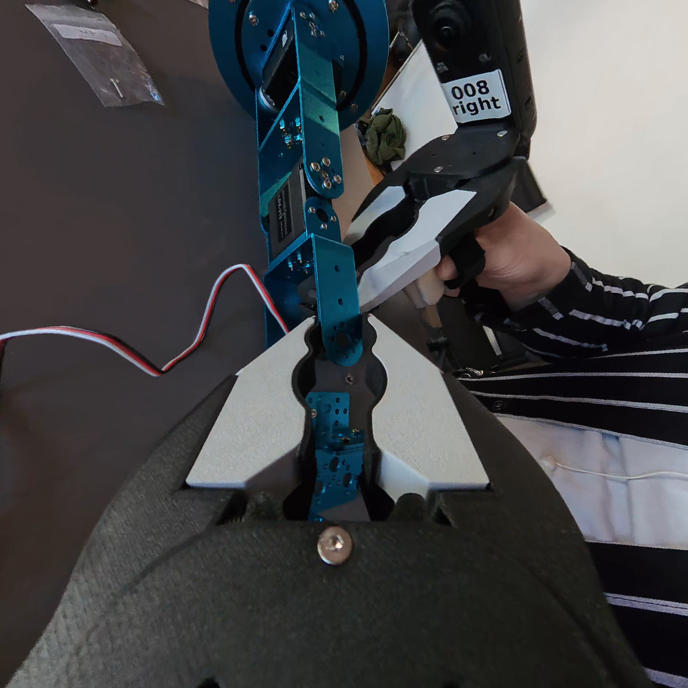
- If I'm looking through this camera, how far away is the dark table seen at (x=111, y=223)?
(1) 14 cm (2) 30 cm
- 1
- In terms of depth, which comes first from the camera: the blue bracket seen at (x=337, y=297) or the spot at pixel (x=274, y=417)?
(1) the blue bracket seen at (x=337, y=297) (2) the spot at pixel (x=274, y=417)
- 2
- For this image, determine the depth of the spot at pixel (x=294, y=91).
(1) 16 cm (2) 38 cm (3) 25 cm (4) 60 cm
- 1
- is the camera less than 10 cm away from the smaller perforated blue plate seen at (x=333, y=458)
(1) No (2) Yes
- 1
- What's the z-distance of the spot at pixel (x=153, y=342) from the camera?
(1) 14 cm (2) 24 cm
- 1
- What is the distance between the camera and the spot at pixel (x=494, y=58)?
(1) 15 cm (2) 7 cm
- 1
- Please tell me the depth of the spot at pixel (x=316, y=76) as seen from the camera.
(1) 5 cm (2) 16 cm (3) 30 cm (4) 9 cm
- 2
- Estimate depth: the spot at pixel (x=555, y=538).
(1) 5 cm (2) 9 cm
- 1
